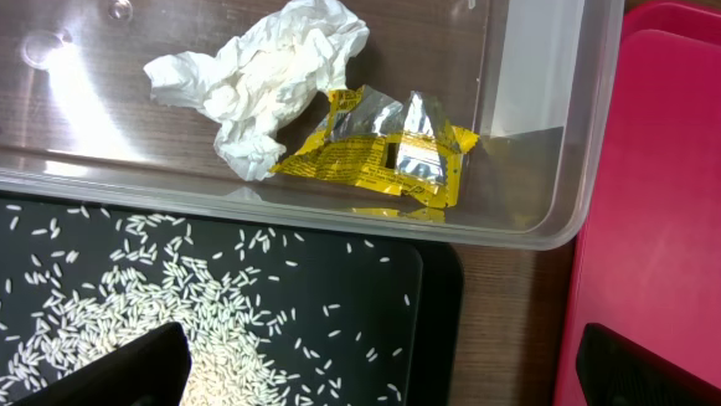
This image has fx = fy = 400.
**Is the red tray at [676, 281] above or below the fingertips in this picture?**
above

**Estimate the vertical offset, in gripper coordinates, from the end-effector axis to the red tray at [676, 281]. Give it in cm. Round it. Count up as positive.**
-10

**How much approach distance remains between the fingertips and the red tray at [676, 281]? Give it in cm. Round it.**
16

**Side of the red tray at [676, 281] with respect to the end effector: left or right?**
right

